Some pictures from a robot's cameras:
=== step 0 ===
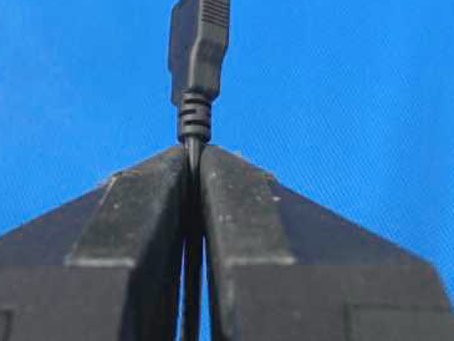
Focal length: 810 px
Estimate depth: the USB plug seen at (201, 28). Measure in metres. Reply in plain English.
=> Approximately 0.161 m.
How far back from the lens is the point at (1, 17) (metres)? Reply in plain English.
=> Roughly 0.285 m from the viewpoint.
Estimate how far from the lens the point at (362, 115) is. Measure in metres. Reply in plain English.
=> 0.274 m or so.
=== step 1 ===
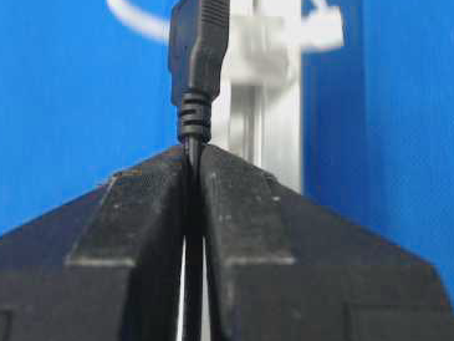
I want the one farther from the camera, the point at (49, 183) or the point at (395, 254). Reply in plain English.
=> Farther: the point at (49, 183)
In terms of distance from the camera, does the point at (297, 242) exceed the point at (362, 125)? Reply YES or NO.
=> NO
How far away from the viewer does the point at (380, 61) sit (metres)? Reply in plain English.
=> Maybe 0.249 m.
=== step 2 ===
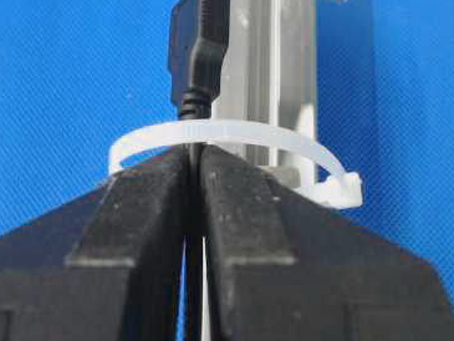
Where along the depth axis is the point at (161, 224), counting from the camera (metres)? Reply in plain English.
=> The camera is 0.106 m from the point at (161, 224).
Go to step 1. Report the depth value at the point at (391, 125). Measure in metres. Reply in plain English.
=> Somewhere near 0.242 m.
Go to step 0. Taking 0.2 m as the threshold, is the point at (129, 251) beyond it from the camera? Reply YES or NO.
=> NO
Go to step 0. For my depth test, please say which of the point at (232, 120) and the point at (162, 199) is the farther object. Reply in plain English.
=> The farther one is the point at (232, 120).
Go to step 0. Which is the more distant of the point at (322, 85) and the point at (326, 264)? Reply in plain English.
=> The more distant is the point at (322, 85).
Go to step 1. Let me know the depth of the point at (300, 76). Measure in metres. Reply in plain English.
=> About 0.211 m from the camera.
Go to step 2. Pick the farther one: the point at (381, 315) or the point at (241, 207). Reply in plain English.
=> The point at (241, 207) is further.
